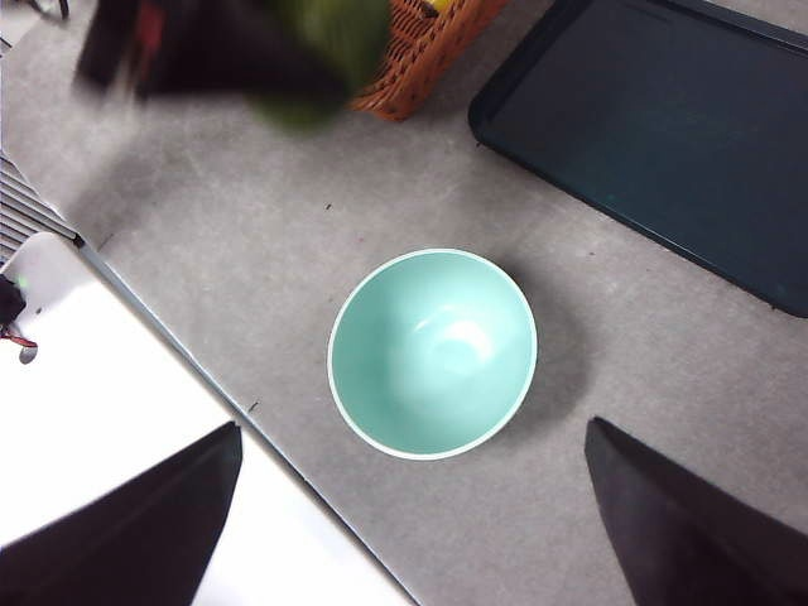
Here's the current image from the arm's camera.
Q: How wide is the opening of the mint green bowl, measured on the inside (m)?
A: 0.11
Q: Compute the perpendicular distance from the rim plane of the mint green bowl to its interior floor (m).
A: 0.05
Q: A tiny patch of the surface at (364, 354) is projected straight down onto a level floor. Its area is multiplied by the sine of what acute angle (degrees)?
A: 19
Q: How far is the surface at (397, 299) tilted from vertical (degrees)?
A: 22
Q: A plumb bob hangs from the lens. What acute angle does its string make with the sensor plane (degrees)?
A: 63
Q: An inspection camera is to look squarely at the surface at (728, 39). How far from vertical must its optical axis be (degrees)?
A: 2
